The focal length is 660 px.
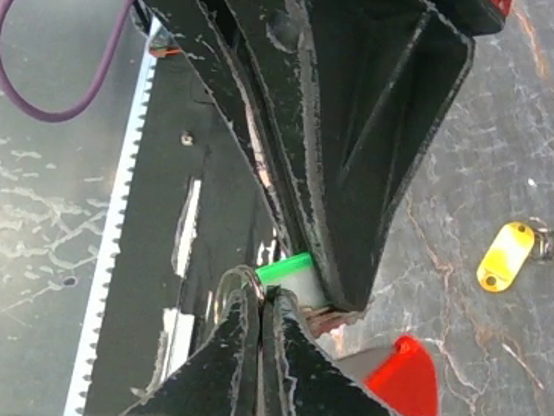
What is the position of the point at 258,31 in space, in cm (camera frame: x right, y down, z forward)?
(-0.4, -3.8, 14.2)

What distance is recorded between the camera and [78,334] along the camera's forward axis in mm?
452

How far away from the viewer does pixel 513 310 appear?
40.8cm

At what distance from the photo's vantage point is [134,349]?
0.441 metres

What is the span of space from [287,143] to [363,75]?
29 mm

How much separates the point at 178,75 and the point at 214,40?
0.362m

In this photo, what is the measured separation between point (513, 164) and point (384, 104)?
0.973ft

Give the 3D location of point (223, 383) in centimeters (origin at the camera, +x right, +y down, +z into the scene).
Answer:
(-0.7, 2.4, 9.0)

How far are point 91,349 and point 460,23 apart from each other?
1.175 ft

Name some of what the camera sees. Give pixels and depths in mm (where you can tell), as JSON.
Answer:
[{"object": "green key", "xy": [286, 269]}, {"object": "yellow key", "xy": [510, 255], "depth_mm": 415}]

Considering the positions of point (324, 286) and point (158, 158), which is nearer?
point (324, 286)

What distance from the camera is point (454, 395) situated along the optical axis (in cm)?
39.7

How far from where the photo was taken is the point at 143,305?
45.0 cm

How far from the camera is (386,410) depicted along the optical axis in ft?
0.256

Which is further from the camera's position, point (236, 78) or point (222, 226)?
point (222, 226)

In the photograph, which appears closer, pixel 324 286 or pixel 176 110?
pixel 324 286

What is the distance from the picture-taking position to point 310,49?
5.56 inches

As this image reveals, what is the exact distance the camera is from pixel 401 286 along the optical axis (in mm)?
426
